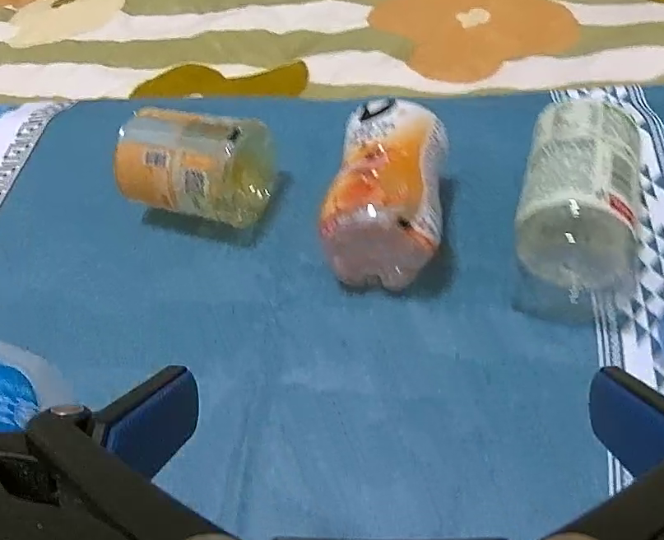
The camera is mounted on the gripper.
Question: Which lies at a shorter distance from the camera: the spot at pixel 315,9 or the spot at pixel 536,503?
Answer: spot at pixel 536,503

Question: Roughly how far is the spot at pixel 520,406 from the spot at pixel 371,280 in the actual scene? Measure in cm. Digits only.
Answer: 10.1

Question: Measure how far the spot at pixel 258,111 and the spot at pixel 536,503 are from each other. Measure in cm. Digits only.
Answer: 31.7

